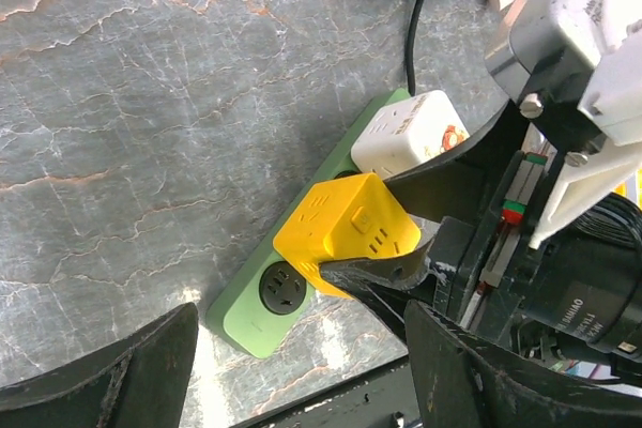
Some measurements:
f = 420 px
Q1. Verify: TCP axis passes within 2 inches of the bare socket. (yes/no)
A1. no

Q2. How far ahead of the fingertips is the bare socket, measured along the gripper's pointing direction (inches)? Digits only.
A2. 3.3

